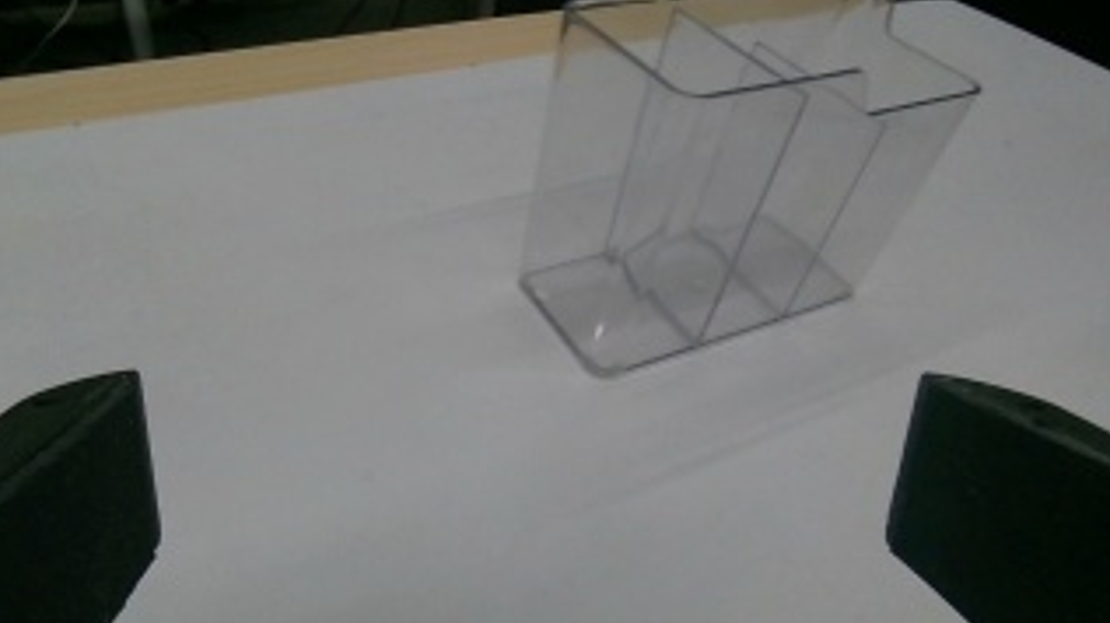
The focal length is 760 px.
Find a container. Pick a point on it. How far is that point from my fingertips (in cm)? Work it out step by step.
Where the fingertips would meet: pixel (541, 405), depth ≈ 11.2 cm
Container: pixel (737, 183), depth ≈ 21.5 cm
Forward = object depth - fingertip depth = 21.5 - 11.2 = 10.3 cm
Right of the fingertips ≈ 6.5 cm
Down from the fingertips ≈ -6.1 cm
Distance = sqrt(forward^2 + right^2 + down^2) = sqrt(10.3^2 + 6.5^2 + (-6.1)^2) = 13.6 cm
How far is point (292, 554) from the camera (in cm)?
20.5
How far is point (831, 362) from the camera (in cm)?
27.6
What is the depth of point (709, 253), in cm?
23.3
